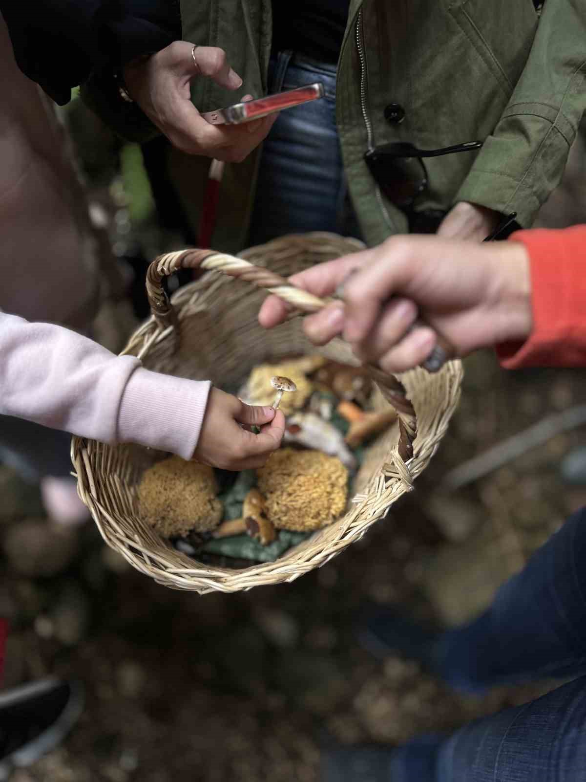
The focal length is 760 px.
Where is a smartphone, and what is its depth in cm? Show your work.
Pixel: (264, 105)
Endpoints: (205, 119), (324, 91)
Span in pixels = sqrt((324 - 205)^2 + (119 - 91)^2) = 122 px
Physical span ≈ 12.7 cm
Distance = focal length * physical span / span in pixels = 760 * 12.7 / 122 = 79.1 cm
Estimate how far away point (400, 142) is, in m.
0.931
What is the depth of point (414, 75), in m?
0.881
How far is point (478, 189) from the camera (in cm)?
90.2
